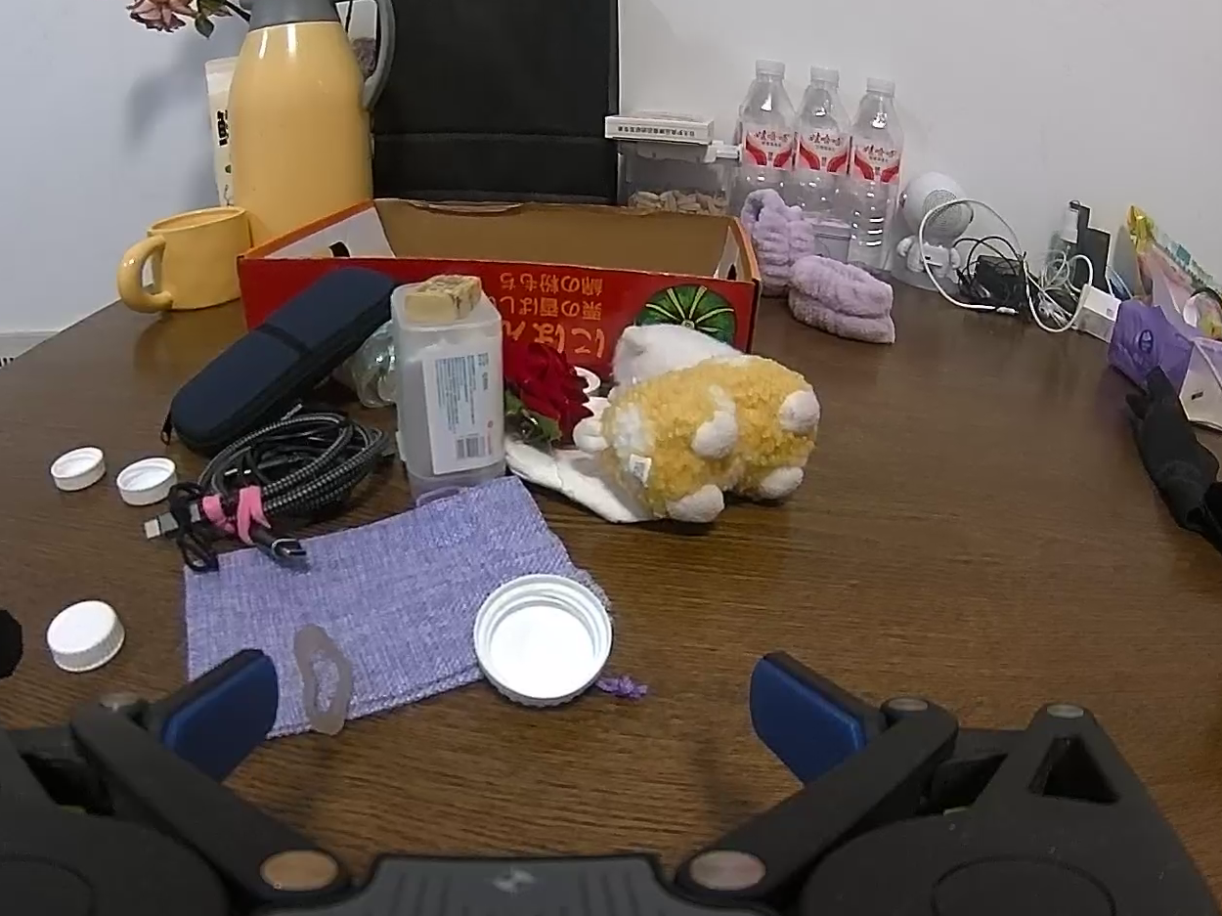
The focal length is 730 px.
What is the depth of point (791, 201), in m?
0.709
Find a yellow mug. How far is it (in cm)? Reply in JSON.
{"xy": [197, 245], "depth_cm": 56.2}
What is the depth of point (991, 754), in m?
0.075
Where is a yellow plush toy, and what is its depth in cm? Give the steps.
Position in the image: (691, 435)
Edge pixels: (679, 368), (723, 506)
Size in pixels = √((723 − 679)² + (506 − 368)²) = 145 px
Physical size ≈ 5.9 cm
Distance = focal length × physical size ÷ size in pixels = 730 × 5.9 ÷ 145 = 29.7 cm
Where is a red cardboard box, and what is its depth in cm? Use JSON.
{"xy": [566, 272], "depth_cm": 39.8}
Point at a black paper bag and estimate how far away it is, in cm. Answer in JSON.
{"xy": [501, 91], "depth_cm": 66.4}
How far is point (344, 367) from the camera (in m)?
0.391
